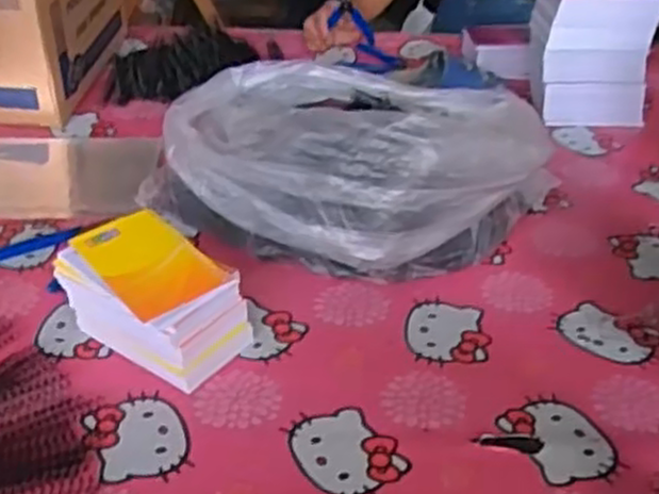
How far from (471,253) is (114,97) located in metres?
0.584

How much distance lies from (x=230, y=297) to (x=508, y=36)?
2.497 ft

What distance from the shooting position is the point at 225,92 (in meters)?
0.911

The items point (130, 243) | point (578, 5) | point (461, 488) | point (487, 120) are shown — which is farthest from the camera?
point (578, 5)

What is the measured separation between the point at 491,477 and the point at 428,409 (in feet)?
0.257

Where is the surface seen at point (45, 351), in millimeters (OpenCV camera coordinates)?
(-244, 90, 696)

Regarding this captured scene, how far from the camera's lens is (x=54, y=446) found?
0.607m

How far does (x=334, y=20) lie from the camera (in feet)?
4.031

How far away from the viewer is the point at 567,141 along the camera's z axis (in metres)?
1.055

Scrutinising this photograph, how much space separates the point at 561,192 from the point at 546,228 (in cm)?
8.2

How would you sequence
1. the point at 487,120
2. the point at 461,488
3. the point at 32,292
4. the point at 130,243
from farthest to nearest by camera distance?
the point at 487,120 → the point at 32,292 → the point at 130,243 → the point at 461,488

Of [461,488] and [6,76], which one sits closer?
[461,488]

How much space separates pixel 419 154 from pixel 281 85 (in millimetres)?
296

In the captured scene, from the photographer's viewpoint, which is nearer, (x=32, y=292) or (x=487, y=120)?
(x=32, y=292)

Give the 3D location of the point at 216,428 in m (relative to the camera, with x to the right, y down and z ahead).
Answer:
(-0.088, 0.141, 0.629)

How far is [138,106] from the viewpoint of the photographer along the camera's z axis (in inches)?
43.71

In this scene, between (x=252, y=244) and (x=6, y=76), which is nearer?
(x=252, y=244)

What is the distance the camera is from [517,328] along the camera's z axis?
741mm

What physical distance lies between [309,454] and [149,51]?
2.669ft

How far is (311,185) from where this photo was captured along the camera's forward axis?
756mm

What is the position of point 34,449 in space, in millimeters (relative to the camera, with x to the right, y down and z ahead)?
(-220, 152, 605)

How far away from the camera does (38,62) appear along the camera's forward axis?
0.991 metres

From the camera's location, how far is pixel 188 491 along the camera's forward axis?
0.579m
